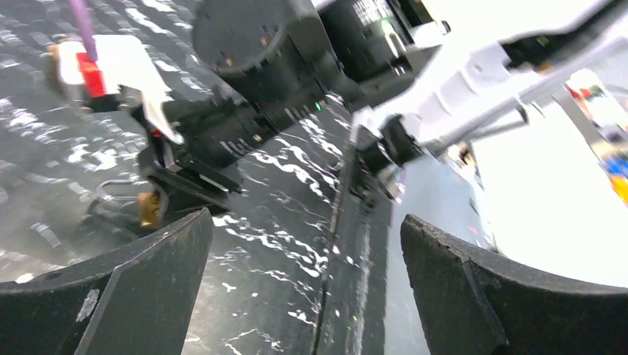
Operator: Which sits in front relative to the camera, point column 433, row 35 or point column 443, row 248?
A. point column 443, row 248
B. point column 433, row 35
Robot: A.
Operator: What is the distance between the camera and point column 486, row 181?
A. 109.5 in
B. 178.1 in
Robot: A.
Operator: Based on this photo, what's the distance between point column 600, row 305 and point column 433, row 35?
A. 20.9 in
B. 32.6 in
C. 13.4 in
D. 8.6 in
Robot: D.
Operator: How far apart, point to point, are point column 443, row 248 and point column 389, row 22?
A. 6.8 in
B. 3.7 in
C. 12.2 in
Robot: A.
